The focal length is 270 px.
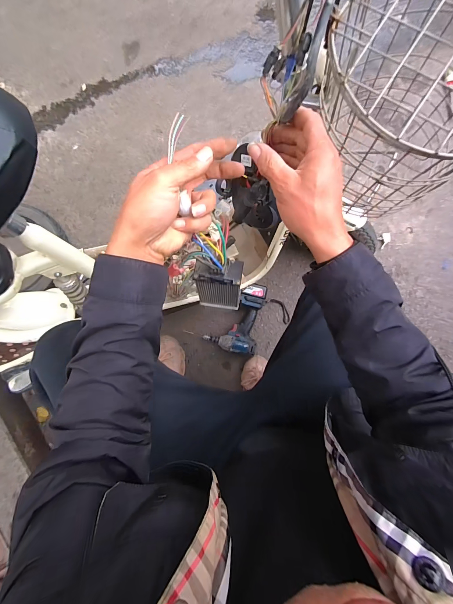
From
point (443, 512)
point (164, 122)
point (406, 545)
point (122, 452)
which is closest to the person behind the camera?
point (406, 545)

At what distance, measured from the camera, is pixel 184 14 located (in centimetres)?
107.9

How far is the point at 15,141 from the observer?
12.03 inches

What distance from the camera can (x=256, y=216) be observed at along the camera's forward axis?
0.46 m

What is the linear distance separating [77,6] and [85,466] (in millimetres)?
1623

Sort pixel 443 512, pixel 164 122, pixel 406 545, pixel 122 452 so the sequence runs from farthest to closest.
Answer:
pixel 164 122, pixel 122 452, pixel 443 512, pixel 406 545

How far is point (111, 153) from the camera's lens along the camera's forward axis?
0.99m

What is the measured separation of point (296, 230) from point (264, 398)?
29.5cm

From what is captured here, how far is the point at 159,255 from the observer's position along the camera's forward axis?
301mm

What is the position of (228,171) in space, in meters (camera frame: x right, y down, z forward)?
(0.003, -0.152, 0.316)

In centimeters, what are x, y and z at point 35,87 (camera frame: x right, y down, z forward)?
(-71.7, -80.6, 102.2)

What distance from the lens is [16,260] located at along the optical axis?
52.4 centimetres

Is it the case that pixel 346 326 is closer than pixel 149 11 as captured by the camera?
Yes

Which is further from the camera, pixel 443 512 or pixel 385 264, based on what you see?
pixel 385 264

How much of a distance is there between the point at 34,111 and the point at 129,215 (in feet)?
3.75

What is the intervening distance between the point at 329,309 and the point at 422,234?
1028 mm

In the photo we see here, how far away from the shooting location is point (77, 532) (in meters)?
0.21

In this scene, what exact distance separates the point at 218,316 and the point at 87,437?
26.81 inches

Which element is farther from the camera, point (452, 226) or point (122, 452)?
point (452, 226)

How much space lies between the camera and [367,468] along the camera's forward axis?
25.8 centimetres

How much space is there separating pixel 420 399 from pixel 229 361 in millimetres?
684

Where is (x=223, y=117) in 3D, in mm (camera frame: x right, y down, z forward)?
(-10, -700, 1029)

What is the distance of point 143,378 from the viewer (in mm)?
320
